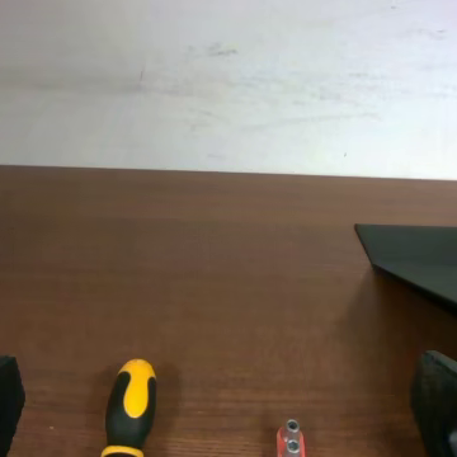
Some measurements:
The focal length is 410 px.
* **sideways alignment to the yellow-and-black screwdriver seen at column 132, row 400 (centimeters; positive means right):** -5.2
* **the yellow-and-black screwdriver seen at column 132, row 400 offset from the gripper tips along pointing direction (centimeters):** 10.7
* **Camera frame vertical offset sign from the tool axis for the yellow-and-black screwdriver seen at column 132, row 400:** down
